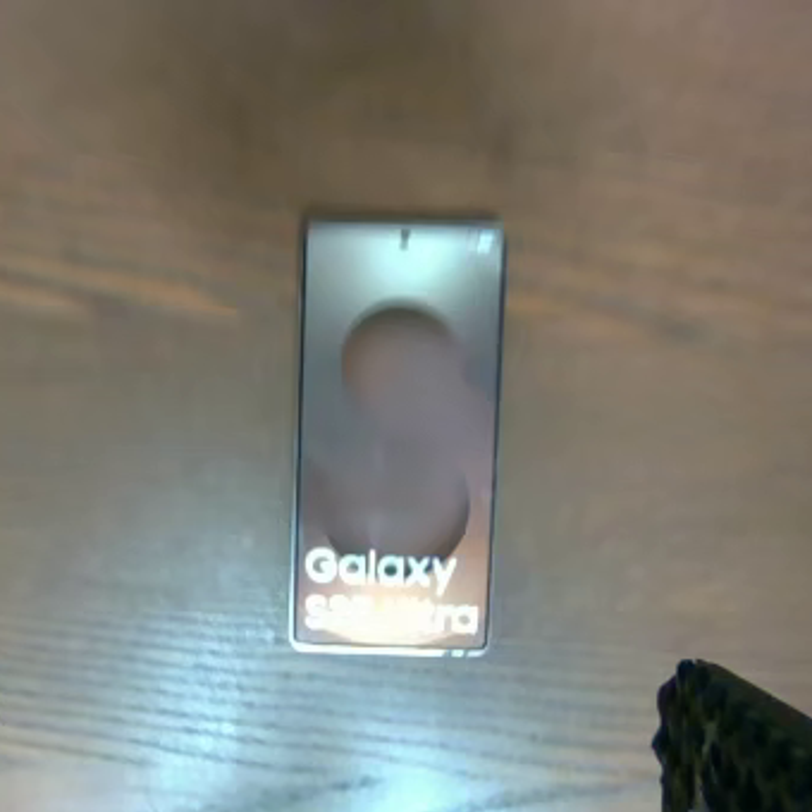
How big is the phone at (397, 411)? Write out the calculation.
True size ≈ 16.7 cm
Opposite edges: (389, 652), (405, 220)
Apparent size = √((405 - 389)² + (652 - 220)²) = 432 px
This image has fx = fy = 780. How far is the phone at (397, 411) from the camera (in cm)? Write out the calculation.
Distance = focal length × true size / apparent size = 780 × 16.7 / 432 = 30.2 cm
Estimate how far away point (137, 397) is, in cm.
30.2
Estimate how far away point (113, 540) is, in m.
0.305
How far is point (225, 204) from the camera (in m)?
0.298
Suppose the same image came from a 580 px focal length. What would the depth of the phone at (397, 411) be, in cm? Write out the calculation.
Distance = focal length × true size / apparent size = 580 × 16.7 / 432 = 22.4 cm
